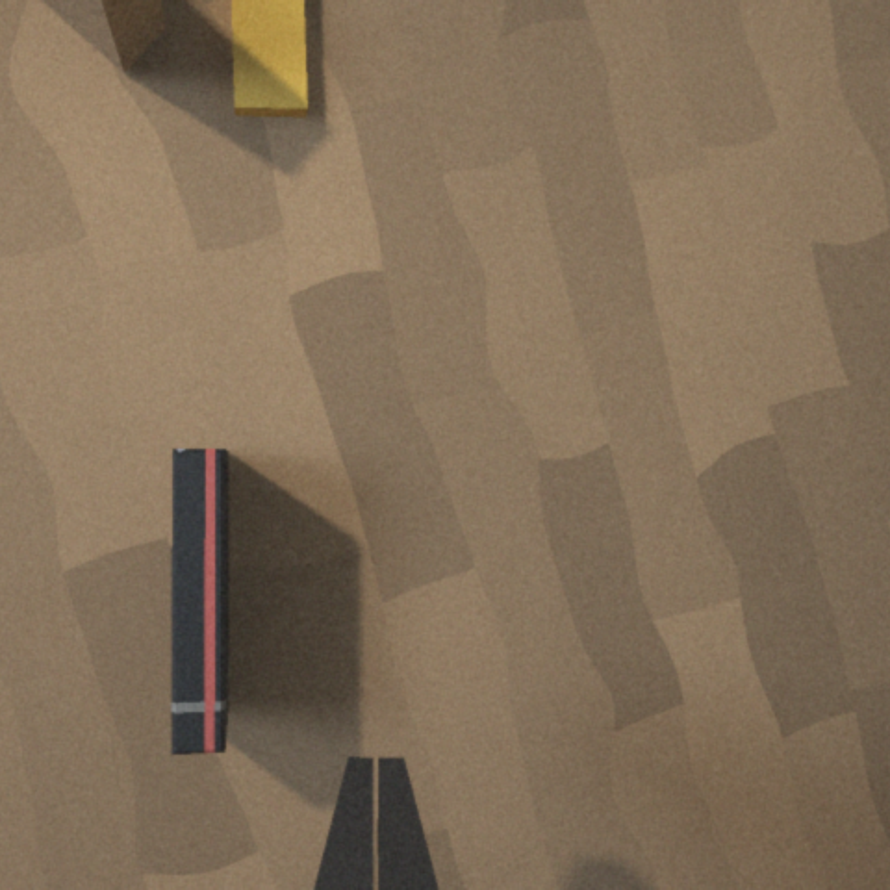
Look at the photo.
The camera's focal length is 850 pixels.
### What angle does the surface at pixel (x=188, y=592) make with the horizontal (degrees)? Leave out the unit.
0

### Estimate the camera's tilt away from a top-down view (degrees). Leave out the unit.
13

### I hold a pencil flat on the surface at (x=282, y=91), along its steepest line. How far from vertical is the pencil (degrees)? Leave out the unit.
90

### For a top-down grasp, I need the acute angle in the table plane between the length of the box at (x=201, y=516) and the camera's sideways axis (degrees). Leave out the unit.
90

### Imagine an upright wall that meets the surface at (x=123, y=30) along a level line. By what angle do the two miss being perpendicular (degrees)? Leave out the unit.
90

